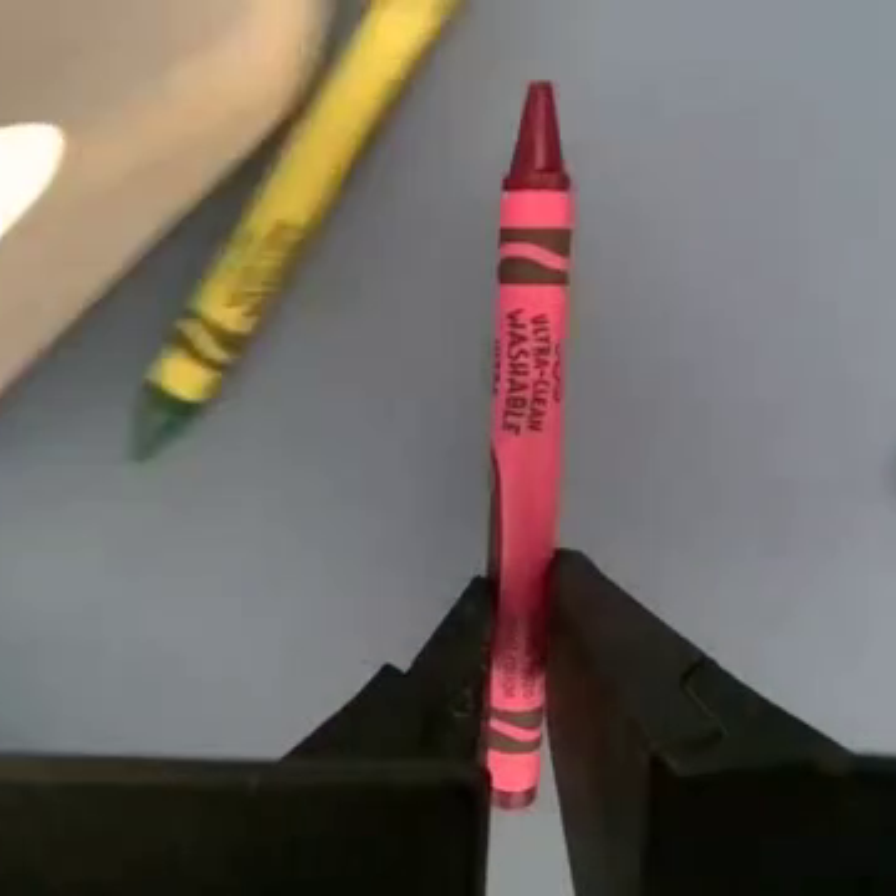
- Would a gripper moving from the red crayon near (526, 374) to the yellow crayon near (255, 250) need to go leftward in the frame?
- Yes.
- Suppose a calibration error shifted a marker from the red crayon near (526, 374) to the yellow crayon near (255, 250). In which direction is the shift, right or left?
- Left.
